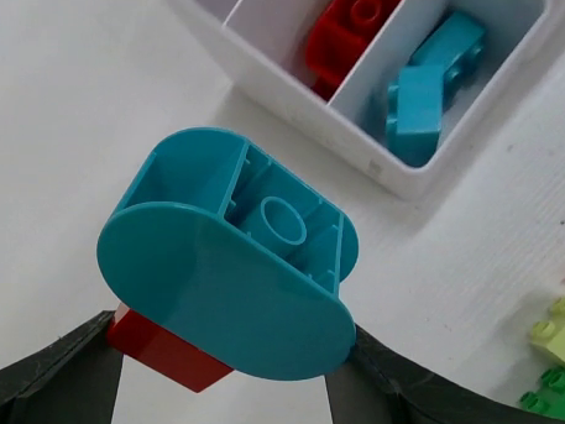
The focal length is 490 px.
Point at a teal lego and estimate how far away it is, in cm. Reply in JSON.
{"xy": [236, 276], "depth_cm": 10.1}
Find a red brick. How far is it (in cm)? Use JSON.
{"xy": [354, 22], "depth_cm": 23.2}
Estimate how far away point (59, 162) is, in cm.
35.7
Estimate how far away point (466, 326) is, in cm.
26.6
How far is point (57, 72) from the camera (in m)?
0.36
